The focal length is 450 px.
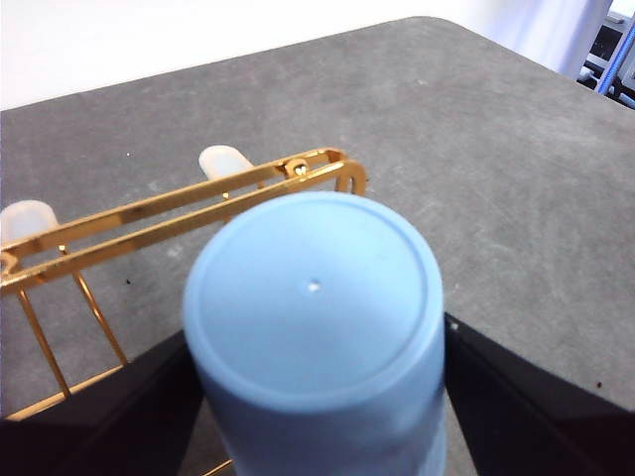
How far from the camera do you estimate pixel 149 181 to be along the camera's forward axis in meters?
0.408

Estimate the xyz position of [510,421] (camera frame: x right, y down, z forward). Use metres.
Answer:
(0.037, 0.037, 0.091)

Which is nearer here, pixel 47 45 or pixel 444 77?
pixel 47 45

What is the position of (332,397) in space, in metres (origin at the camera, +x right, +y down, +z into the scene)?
(0.001, 0.028, 0.079)

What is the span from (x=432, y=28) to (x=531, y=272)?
481 millimetres

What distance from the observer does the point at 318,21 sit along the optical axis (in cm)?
62.4

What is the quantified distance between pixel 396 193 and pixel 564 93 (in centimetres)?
31.9

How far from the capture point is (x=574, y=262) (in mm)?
375

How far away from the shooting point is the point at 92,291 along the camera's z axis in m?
0.322

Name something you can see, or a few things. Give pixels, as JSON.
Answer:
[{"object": "rack", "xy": [179, 213]}]

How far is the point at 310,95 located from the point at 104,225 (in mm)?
415

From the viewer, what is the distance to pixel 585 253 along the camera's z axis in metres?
0.384

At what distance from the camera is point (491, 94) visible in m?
0.563

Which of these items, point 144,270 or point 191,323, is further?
point 144,270

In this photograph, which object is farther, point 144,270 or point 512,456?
point 144,270

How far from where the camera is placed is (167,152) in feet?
1.443

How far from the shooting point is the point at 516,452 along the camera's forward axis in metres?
0.090

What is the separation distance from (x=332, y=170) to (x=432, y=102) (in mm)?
403
